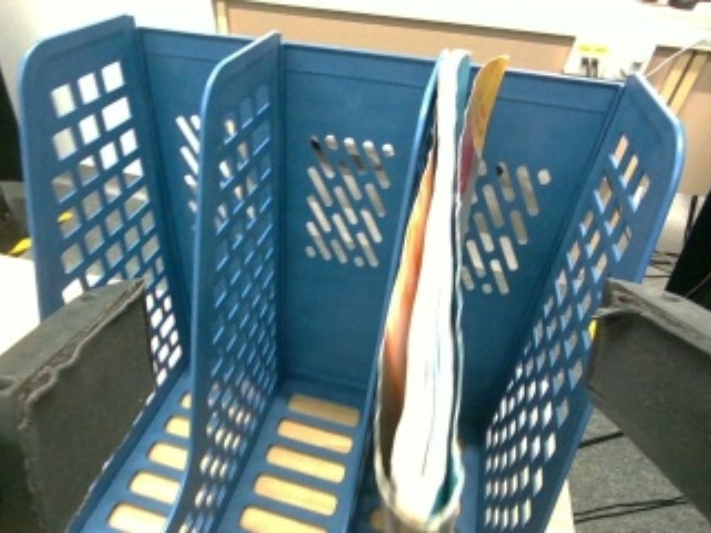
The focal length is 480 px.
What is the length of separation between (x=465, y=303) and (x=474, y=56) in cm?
108.7

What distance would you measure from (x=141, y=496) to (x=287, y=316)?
0.507ft

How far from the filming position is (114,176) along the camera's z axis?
0.261 meters

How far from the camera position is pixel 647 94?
0.633ft

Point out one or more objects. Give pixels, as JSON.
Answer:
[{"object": "magazine", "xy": [429, 334]}]

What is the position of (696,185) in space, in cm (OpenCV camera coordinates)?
(88.8, -21.2, 130.5)

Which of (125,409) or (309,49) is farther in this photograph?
(309,49)

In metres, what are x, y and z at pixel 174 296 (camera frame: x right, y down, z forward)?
(-0.133, 0.022, 0.347)

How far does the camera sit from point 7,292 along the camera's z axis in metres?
0.454

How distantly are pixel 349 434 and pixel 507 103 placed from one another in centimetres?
25.5

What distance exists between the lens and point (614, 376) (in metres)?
0.090

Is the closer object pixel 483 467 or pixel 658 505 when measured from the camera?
pixel 483 467

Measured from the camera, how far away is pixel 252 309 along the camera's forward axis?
0.281 m

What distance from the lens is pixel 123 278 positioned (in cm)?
28.4

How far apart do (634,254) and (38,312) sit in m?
0.259

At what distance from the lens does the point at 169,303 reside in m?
0.345

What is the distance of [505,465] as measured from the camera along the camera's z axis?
288 millimetres

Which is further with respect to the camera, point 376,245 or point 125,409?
point 376,245
